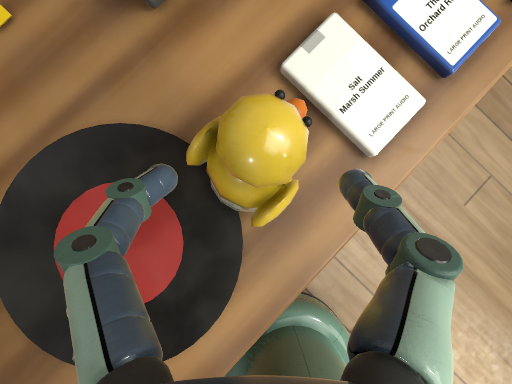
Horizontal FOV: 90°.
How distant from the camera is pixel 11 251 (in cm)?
17.7

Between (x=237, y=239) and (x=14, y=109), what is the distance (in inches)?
7.32

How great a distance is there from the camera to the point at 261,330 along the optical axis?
183 mm

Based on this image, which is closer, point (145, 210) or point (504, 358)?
point (145, 210)

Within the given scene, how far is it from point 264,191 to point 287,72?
10.4 centimetres

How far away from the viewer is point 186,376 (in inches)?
7.08

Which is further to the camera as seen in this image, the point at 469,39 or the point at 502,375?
the point at 502,375

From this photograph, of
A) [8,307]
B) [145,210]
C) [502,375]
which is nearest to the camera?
[145,210]

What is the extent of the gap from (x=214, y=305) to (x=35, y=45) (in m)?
0.229

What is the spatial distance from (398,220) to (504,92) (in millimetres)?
1537

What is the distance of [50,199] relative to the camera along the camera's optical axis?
17.9 centimetres

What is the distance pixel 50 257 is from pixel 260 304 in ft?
0.497

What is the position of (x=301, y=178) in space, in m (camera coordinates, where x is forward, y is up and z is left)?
(0.189, 0.010, -0.034)

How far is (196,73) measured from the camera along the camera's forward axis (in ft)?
0.619

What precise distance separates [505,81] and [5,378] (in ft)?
5.524

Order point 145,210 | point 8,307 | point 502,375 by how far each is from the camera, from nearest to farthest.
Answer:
point 145,210, point 8,307, point 502,375

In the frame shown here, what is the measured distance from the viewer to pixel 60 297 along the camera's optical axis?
177 millimetres

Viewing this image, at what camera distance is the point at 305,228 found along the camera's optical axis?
7.37 inches

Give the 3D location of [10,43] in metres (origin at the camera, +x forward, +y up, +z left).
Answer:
(0.184, 0.108, 0.178)

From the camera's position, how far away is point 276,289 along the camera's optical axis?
0.185 m

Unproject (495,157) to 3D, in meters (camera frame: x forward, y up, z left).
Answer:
(1.092, 0.148, -1.031)

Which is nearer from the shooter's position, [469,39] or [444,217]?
[469,39]

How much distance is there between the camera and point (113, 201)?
0.226ft
